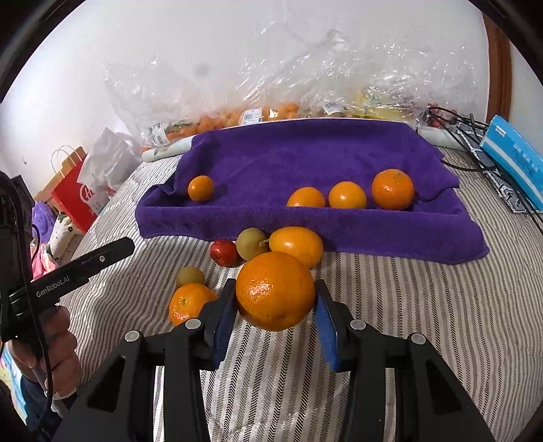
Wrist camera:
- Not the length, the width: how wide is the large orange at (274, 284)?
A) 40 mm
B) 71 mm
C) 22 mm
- A) 40 mm
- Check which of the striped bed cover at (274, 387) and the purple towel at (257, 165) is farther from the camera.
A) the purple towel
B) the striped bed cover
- A) the purple towel
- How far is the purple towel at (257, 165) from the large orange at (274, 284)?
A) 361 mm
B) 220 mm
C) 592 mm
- B) 220 mm
